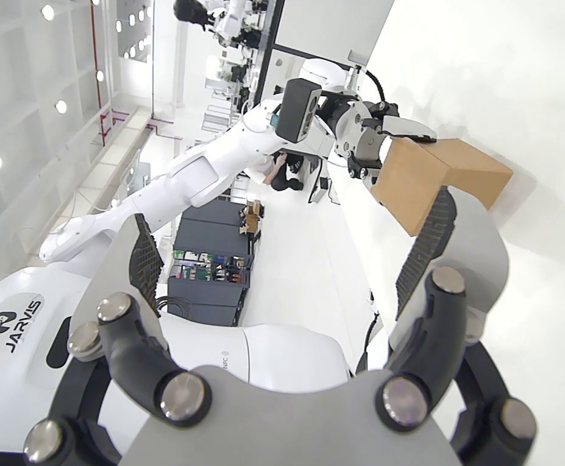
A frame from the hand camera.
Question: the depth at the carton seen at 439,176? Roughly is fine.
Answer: Around 25 cm.

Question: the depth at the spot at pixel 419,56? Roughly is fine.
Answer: Around 46 cm.

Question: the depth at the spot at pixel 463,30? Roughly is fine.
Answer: Around 37 cm.

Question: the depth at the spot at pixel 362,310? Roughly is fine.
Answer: Around 197 cm.

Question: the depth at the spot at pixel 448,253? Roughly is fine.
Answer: Around 8 cm.

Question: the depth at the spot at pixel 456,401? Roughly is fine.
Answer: Around 33 cm.

